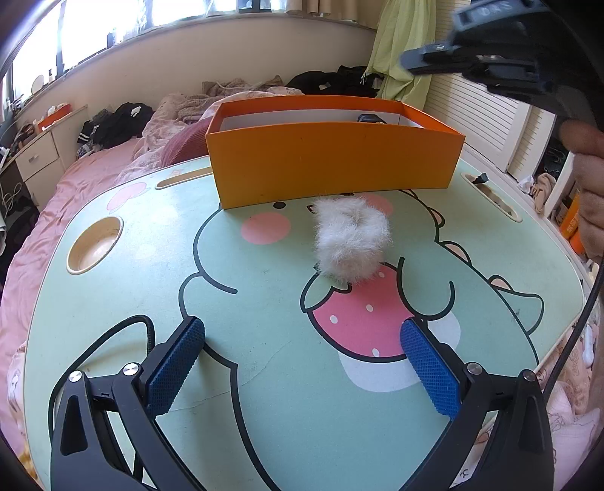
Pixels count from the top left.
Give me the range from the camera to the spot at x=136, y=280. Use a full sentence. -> The spot at x=136, y=280 has a depth from the camera of 13.3 centimeters.
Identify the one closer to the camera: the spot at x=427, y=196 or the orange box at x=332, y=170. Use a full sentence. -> Between the spot at x=427, y=196 and the orange box at x=332, y=170, the one that comes first in depth is the orange box at x=332, y=170.
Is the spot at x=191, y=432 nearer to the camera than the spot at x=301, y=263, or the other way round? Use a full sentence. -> Looking at the spot at x=301, y=263 and the spot at x=191, y=432, the camera sits closer to the spot at x=191, y=432.
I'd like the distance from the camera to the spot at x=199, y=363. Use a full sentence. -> From the viewpoint of this photo, the spot at x=199, y=363 is 10.0 centimeters away.
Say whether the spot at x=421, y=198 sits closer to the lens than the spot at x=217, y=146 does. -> no
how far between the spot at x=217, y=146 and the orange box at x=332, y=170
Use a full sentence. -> The direct distance between the spot at x=217, y=146 and the orange box at x=332, y=170 works out to 9.1 centimeters.
